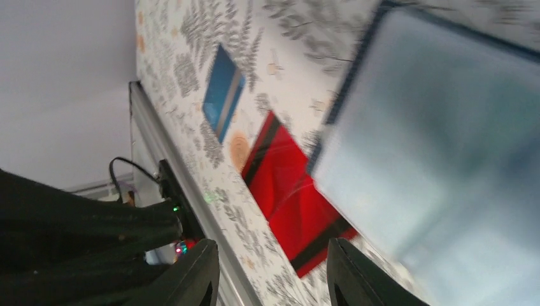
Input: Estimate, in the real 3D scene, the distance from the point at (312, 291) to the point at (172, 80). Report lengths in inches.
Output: My estimate is 11.9in.
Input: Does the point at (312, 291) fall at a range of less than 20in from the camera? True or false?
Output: true
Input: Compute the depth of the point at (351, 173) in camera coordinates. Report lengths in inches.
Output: 5.5in or so.
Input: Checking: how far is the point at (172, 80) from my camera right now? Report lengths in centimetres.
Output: About 36.1cm from the camera.
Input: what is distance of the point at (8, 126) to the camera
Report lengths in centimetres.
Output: 48.7cm, roughly.
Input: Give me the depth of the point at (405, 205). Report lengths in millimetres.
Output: The point at (405, 205) sits about 120mm away.
